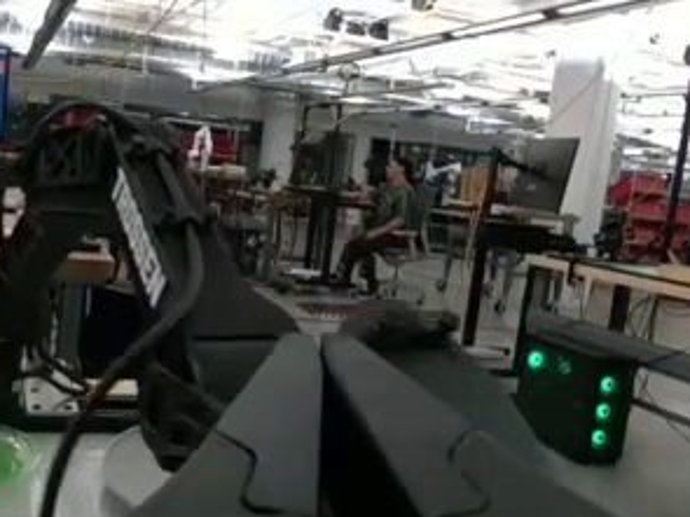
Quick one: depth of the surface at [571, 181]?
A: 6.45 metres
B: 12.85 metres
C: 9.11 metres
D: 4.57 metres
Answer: D
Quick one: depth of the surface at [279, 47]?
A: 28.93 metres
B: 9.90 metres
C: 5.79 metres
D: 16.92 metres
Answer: C
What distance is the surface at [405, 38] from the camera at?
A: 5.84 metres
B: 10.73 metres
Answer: A
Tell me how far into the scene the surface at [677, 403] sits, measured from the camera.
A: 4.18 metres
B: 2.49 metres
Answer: A
